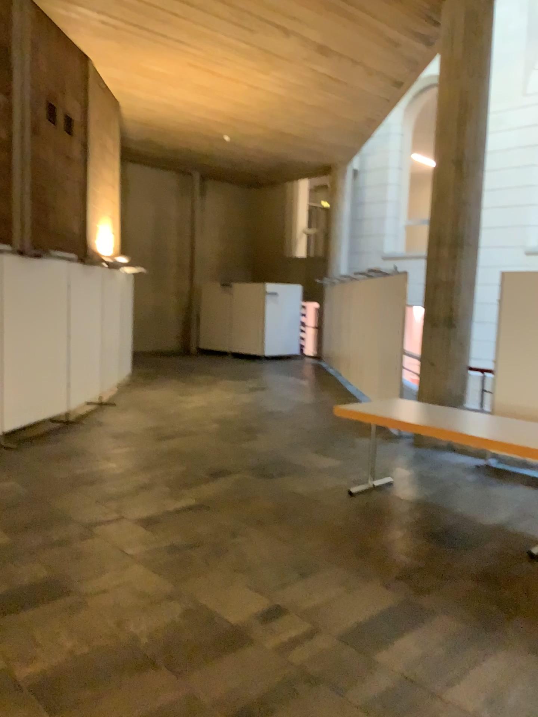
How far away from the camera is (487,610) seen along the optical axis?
3.15m

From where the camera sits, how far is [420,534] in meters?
4.14

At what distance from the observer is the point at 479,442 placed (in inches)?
159

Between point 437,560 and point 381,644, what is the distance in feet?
3.56

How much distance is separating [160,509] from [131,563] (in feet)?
2.79

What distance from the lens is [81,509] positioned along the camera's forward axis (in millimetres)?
4324

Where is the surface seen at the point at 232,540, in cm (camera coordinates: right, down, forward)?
(-23, 124, 390)

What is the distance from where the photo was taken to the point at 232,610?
3.04 metres

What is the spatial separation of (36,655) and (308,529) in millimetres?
2006

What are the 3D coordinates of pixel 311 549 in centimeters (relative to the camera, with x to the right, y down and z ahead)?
(28, 127, 382)

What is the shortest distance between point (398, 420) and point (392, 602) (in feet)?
5.37

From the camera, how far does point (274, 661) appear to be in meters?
2.64

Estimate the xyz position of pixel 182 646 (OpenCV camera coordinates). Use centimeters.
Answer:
(-39, 135, 271)

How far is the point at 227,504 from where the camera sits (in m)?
4.54

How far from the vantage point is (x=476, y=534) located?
4195 mm

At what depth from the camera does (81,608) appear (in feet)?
9.90
